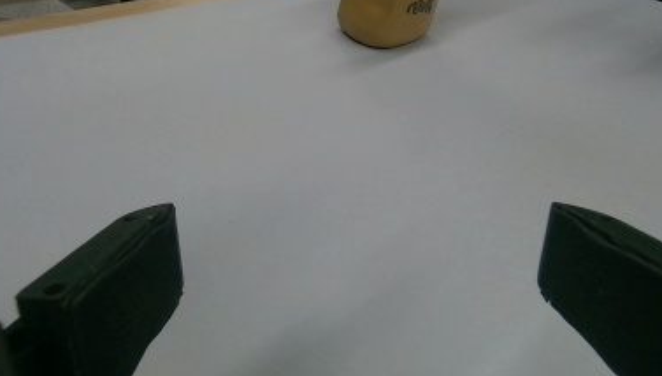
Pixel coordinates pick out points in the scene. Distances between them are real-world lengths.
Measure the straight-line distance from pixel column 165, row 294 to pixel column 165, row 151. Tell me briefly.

roughly 145 millimeters

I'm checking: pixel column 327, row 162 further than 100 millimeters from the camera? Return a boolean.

True

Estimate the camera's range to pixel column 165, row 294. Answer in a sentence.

Pixel column 165, row 294 sits about 82 millimeters away.

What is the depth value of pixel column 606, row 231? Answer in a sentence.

It's 71 millimeters away.

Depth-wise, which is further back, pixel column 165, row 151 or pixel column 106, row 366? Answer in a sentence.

Pixel column 165, row 151 is farther.

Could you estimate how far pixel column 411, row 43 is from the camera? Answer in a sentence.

It's about 338 millimeters away.

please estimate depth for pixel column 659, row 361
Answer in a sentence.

The depth is 63 millimeters.

